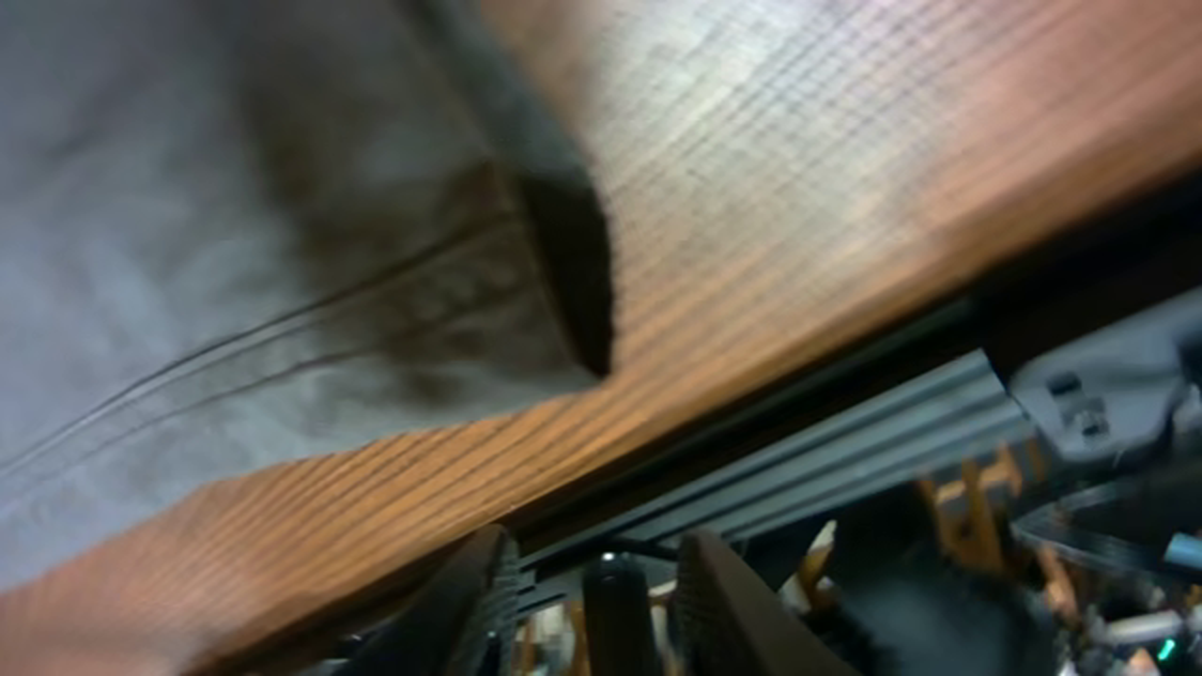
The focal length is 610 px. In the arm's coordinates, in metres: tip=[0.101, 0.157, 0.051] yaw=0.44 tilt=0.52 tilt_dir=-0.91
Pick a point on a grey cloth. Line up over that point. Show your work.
Grey cloth: at (307, 252)
Spot straight below the gripper: (561, 274)
Gap right in the picture: about -0.047 m
Gap up in the picture: about 0.015 m
Picture right, in the arm's axes = (cos(yaw), sin(yaw)) = (cos(0.44), sin(0.44)) = (0.905, 0.426)
Picture up, in the arm's axes = (-sin(yaw), cos(yaw)) = (-0.426, 0.905)
Move = gap right * picture right + gap up * picture up = -0.047 * (0.905, 0.426) + 0.015 * (-0.426, 0.905) = (-0.049, -0.006) m
New position = tip + move = (0.101, 0.157) + (-0.049, -0.006) = (0.052, 0.151) m
Distance to move = sqrt((-0.049)^2 + (-0.006)^2) = 0.049 m
Lined up to begin with (within 0.02 m)? 0.049 >= 0.02, so no
